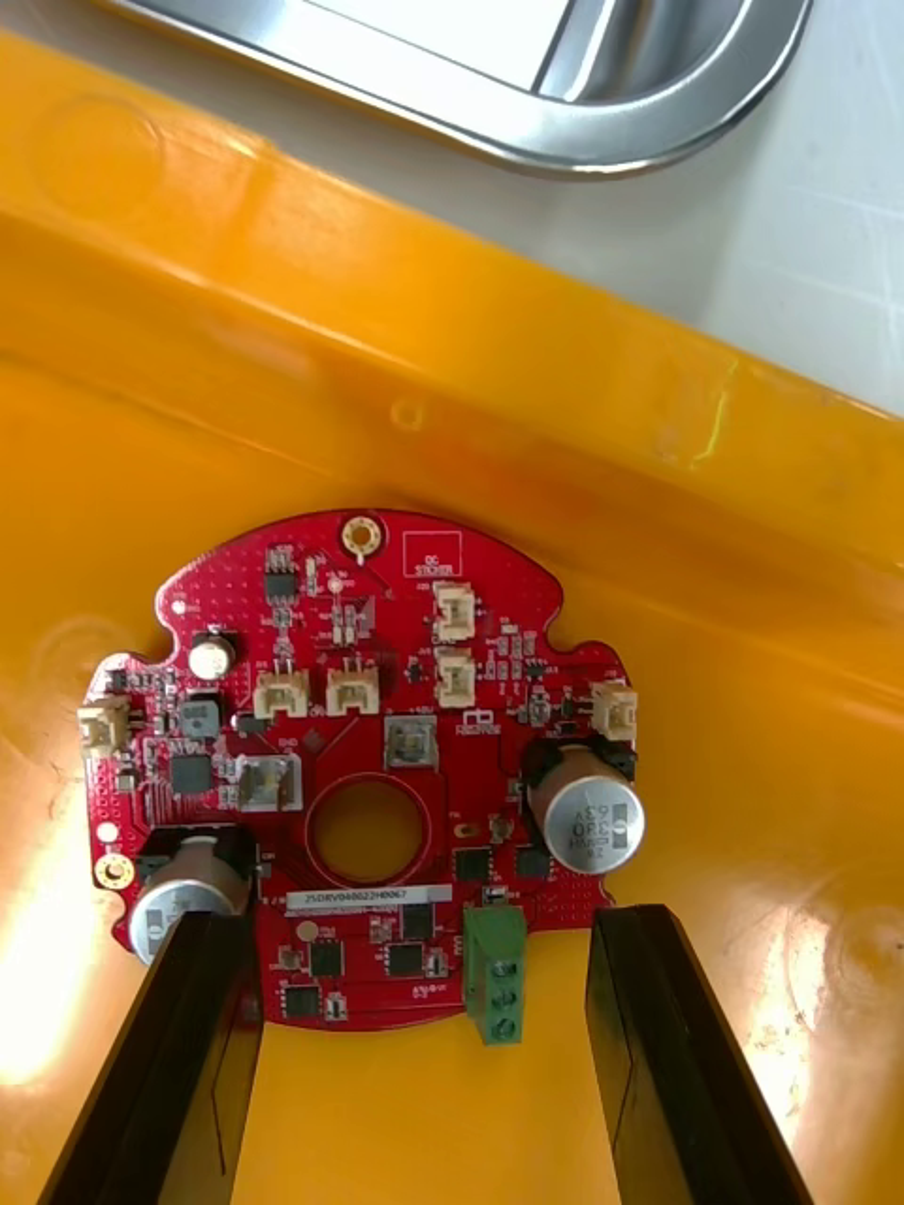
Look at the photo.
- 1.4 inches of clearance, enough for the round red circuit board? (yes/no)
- No.
